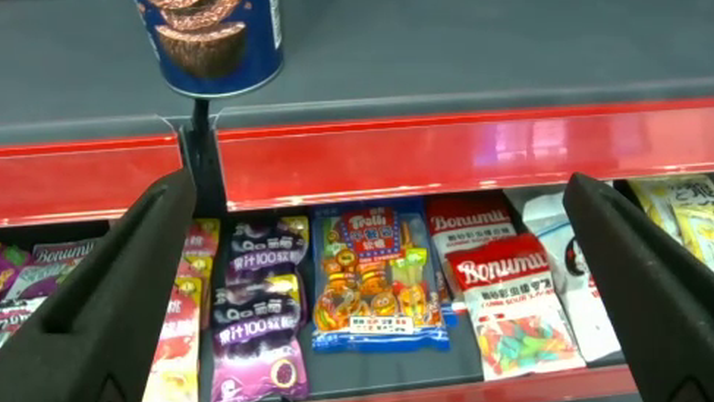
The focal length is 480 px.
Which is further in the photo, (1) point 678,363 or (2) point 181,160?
(2) point 181,160

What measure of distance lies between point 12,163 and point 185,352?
0.39 meters

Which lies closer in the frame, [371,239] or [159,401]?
[159,401]

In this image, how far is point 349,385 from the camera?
1.825 ft

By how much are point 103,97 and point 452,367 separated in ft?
1.58

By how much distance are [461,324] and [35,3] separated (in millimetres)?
530

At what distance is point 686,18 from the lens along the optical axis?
30.3 cm

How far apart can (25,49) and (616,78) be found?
0.33m

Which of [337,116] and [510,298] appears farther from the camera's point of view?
[510,298]

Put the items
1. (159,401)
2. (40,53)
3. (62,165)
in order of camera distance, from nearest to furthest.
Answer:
(62,165), (40,53), (159,401)

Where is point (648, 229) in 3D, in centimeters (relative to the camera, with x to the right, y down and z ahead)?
(6.3, 0.6, 10.5)

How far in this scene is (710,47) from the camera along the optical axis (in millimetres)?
281

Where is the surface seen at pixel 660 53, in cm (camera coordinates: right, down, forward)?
(17.1, -8.3, 27.5)

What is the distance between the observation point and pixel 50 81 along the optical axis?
0.25m

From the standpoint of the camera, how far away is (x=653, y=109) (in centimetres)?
24.5

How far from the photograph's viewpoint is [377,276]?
613 millimetres

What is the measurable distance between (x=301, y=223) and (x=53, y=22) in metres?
0.42

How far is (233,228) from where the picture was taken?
684 millimetres

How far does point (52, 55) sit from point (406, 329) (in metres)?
0.45

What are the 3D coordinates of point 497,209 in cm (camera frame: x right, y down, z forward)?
(20.4, 1.3, 70.3)

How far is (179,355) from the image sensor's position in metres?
0.56

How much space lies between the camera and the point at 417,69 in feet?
0.85

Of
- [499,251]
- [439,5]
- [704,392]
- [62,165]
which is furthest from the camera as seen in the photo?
[499,251]
